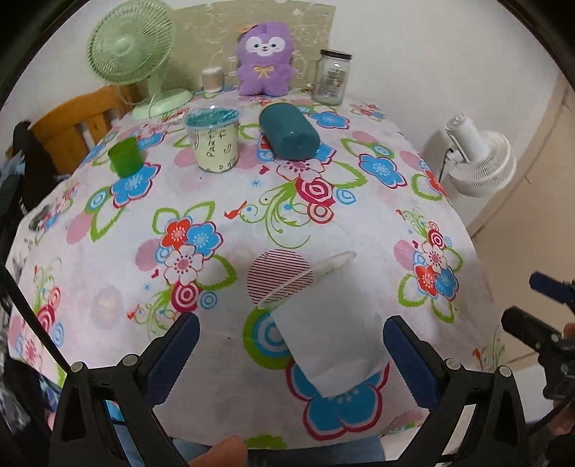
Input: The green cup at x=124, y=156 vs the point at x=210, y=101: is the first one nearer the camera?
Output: Yes
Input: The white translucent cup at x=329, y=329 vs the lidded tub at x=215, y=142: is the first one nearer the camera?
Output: Yes
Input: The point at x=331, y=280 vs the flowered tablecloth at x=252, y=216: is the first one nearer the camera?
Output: Yes
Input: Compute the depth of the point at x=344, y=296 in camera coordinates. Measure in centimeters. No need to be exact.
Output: 19 centimeters
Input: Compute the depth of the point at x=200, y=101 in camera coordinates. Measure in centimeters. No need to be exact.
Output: 42 centimeters
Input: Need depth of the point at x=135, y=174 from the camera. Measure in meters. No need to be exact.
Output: 0.26 meters
